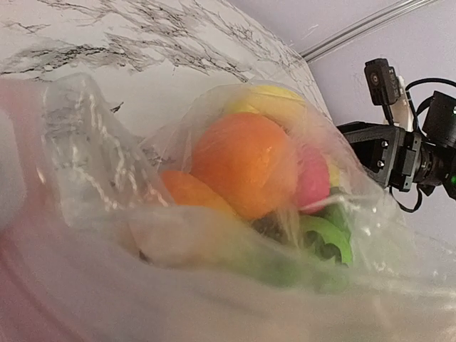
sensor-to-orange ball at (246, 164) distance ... 14cm.
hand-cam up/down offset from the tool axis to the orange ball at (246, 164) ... 3cm up.
